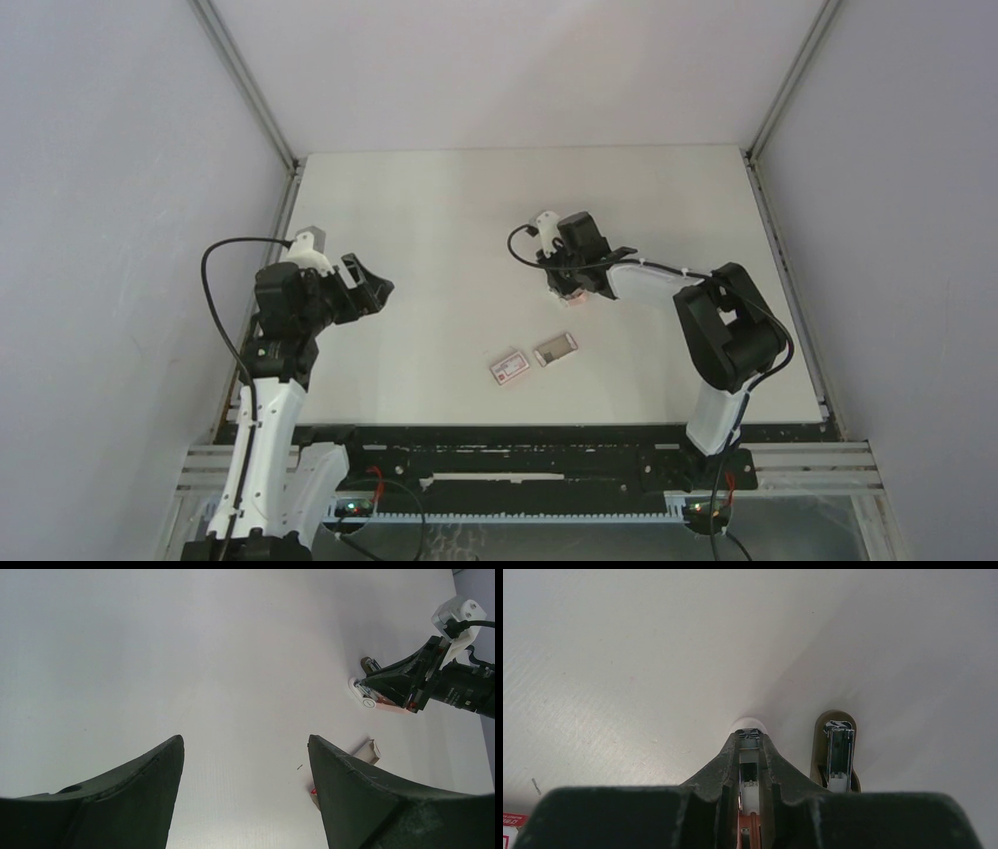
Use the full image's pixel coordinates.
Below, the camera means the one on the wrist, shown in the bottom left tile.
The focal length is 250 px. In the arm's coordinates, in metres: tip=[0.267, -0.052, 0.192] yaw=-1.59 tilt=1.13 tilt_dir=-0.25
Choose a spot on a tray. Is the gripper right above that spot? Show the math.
Tray: at (368, 752)
Going straight down, the gripper lands at: (182, 751)
Offset right in the picture ≈ 0.335 m
Offset up in the picture ≈ 0.001 m
Picture right, in the arm's axes = (cos(yaw), sin(yaw)) = (cos(-1.59), sin(-1.59)) = (-0.019, -1.000)
Picture up, in the arm's axes = (-sin(yaw), cos(yaw)) = (1.000, -0.019)
Move = offset right × picture right + offset up × picture up = 0.335 × (-0.019, -1.000) + 0.001 × (1.000, -0.019) = (-0.005, -0.335) m
Target = tip + move = (0.267, -0.052) + (-0.005, -0.335) = (0.262, -0.387) m
Length of the move = √((-0.005)² + (-0.335)²) = 0.335 m
Lined up (within 0.02 m)? 0.335 ≥ 0.02, so no
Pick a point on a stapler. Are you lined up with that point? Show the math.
Stapler: at (362, 687)
Going straight down, the gripper lands at: (182, 751)
Offset right in the picture ≈ 0.315 m
Offset up in the picture ≈ 0.117 m
Picture right, in the arm's axes = (cos(yaw), sin(yaw)) = (cos(-1.59), sin(-1.59)) = (-0.019, -1.000)
Picture up, in the arm's axes = (-sin(yaw), cos(yaw)) = (1.000, -0.019)
Move = offset right × picture right + offset up × picture up = 0.315 × (-0.019, -1.000) + 0.117 × (1.000, -0.019) = (0.111, -0.317) m
Target = tip + move = (0.267, -0.052) + (0.111, -0.317) = (0.378, -0.369) m
Length of the move = √(0.111² + (-0.317)²) = 0.336 m
Lined up (within 0.02 m)? 0.336 ≥ 0.02, so no
